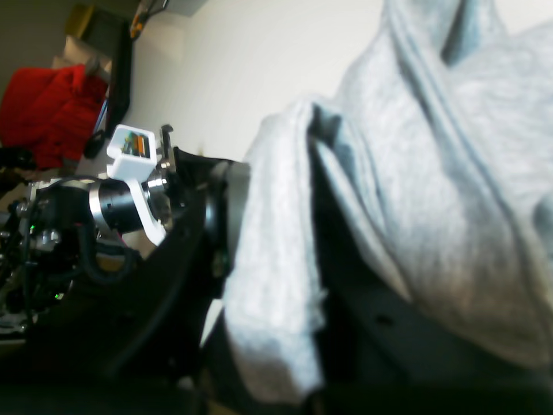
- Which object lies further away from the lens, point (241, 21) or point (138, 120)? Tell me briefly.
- Point (138, 120) is more distant.
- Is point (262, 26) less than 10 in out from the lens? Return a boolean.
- False
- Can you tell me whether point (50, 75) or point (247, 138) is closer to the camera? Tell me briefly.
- Point (247, 138).
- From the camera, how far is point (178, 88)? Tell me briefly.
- The camera is 21.6 in from point (178, 88).
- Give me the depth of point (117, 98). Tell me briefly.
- Roughly 31.6 in.
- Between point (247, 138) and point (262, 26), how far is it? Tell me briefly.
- Looks like 6.3 in.
